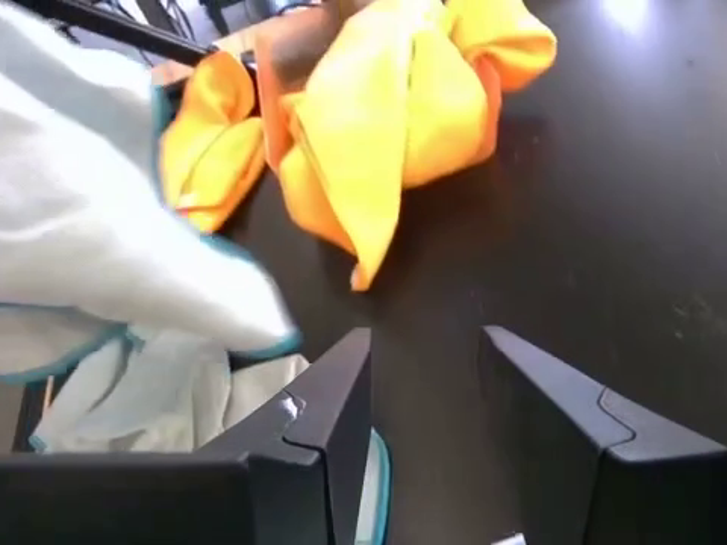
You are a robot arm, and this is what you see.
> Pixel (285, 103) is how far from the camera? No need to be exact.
47 cm.
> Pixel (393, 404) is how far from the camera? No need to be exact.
31 cm.
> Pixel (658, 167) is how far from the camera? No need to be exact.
36 cm.
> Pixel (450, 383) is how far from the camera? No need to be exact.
30 cm.
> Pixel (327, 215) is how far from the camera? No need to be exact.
36 cm.
